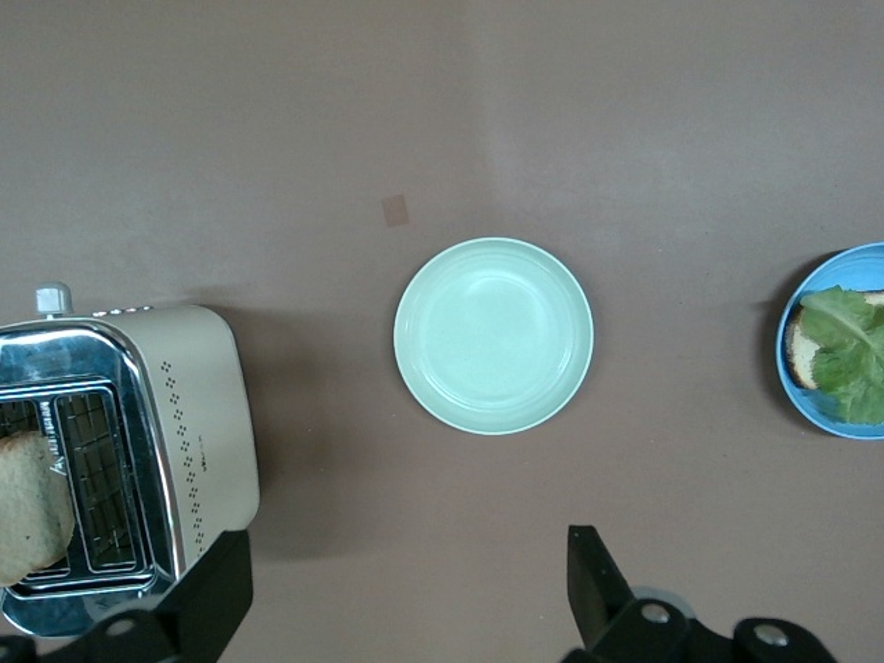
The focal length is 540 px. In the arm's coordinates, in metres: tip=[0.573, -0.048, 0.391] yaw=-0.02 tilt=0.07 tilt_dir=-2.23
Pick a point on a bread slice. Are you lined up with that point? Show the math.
Bread slice: pixel (35, 493)
Going straight down, the gripper lands at: (451, 344)
Error right in the picture ~ -0.308 m
Error up in the picture ~ -0.082 m
Picture right, in the arm's axes = (cos(yaw), sin(yaw)) = (cos(-0.02), sin(-0.02)) = (1.000, -0.020)
Picture up, in the arm's axes = (-sin(yaw), cos(yaw)) = (0.020, 1.000)
Move = error right * picture right + error up * picture up = -0.308 * (1.000, -0.020) + (-0.082) * (0.020, 1.000) = (-0.310, -0.076) m
New position = tip + move = (0.573, -0.048) + (-0.310, -0.076) = (0.263, -0.124) m
Distance to move = sqrt((-0.310)**2 + (-0.076)**2) = 0.319 m
Lined up (within 0.02 m)? 0.319 >= 0.02, so no
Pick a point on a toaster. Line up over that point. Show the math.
Toaster: pixel (133, 392)
Going straight down, the gripper lands at: (451, 344)
Error right in the picture ~ -0.227 m
Error up in the picture ~ -0.006 m
Picture right, in the arm's axes = (cos(yaw), sin(yaw)) = (cos(-0.02), sin(-0.02)) = (1.000, -0.020)
Picture up, in the arm's axes = (-sin(yaw), cos(yaw)) = (0.020, 1.000)
Move = error right * picture right + error up * picture up = -0.227 * (1.000, -0.020) + (-0.006) * (0.020, 1.000) = (-0.227, -0.001) m
New position = tip + move = (0.573, -0.048) + (-0.227, -0.001) = (0.346, -0.049) m
Distance to move = sqrt((-0.227)**2 + (-0.001)**2) = 0.227 m
Lined up before the move (within 0.02 m)? 0.227 >= 0.02, so no
